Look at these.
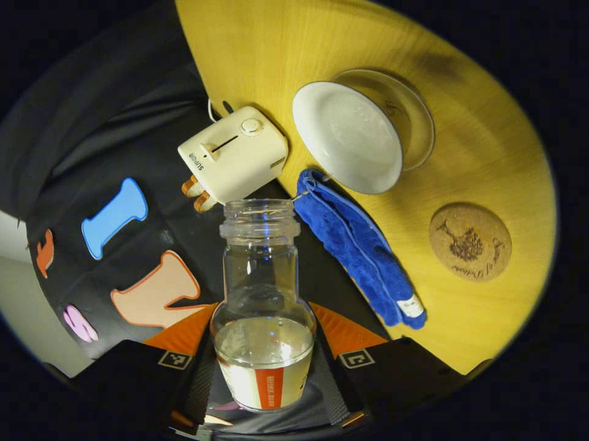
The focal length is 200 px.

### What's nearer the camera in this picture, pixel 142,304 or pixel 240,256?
Pixel 240,256

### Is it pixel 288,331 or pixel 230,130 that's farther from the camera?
Pixel 230,130

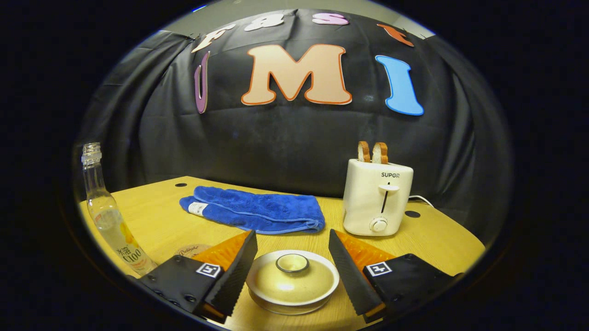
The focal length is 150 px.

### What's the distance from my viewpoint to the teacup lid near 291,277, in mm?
99 mm

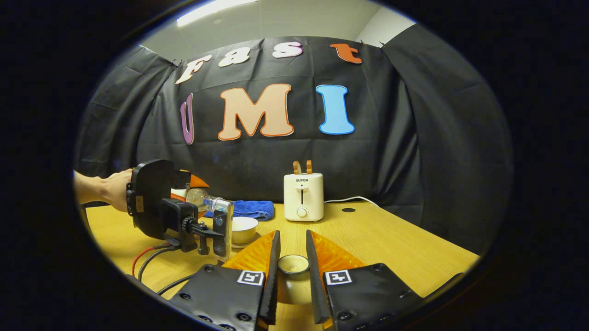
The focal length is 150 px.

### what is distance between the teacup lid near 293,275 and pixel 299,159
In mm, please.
610 mm

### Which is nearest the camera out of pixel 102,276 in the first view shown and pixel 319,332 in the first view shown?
Pixel 319,332 in the first view shown

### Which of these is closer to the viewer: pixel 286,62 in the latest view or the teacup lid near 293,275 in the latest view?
The teacup lid near 293,275 in the latest view

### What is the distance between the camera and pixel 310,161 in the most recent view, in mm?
541 mm

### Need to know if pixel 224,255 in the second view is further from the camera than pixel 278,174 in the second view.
No

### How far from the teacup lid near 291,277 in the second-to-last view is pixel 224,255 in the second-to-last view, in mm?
64 mm

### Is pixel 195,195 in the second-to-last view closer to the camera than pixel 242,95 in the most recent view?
Yes

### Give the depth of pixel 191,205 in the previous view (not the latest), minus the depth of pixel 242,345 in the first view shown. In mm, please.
235 mm

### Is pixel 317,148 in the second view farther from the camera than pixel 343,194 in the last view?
No

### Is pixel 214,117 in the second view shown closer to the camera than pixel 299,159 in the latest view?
Yes

